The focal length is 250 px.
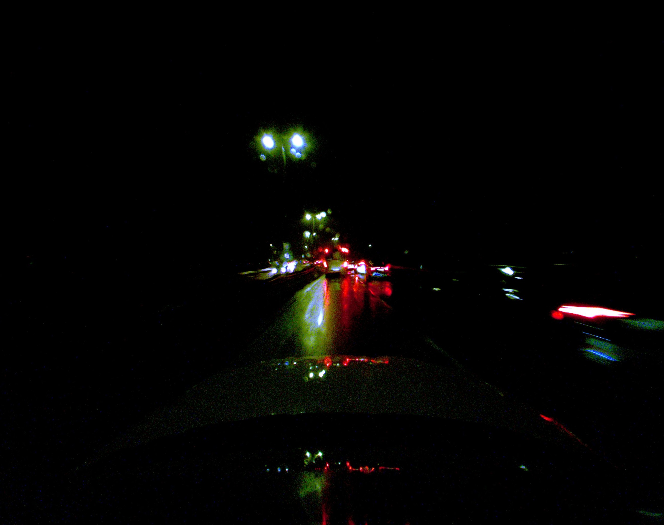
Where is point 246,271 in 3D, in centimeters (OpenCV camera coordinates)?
(-1466, 165, 4048)

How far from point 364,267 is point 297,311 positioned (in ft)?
87.1

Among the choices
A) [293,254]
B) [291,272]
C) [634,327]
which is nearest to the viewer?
[634,327]

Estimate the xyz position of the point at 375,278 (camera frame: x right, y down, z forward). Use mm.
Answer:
(3274, 1457, 20808)

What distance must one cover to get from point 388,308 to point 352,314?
1.55 meters

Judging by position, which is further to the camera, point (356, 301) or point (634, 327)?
point (356, 301)

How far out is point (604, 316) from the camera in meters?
2.87

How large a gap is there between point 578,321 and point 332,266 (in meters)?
24.4

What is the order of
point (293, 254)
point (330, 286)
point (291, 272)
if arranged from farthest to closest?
point (330, 286)
point (291, 272)
point (293, 254)

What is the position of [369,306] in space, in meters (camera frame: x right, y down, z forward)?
(1.15, 1.58, 8.68)

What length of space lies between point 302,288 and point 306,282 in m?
4.34

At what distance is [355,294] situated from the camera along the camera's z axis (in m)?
12.0

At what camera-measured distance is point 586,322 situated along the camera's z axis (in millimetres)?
2948

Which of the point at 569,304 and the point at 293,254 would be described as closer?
the point at 569,304

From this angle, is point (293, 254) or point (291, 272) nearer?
point (293, 254)

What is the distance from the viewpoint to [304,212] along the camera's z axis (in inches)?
692

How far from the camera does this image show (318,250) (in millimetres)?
33452

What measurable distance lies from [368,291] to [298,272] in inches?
363

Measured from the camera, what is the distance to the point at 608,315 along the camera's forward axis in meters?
2.88

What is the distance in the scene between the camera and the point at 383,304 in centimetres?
893

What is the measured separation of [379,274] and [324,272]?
799 cm

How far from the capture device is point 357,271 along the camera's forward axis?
111 feet

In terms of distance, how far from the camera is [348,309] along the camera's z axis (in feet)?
27.0
